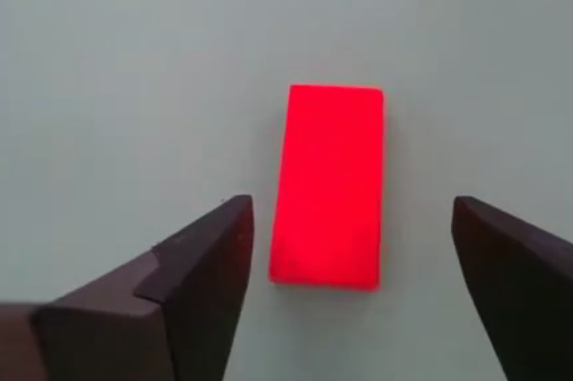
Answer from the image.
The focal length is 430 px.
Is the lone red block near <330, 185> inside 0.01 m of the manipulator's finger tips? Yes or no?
no
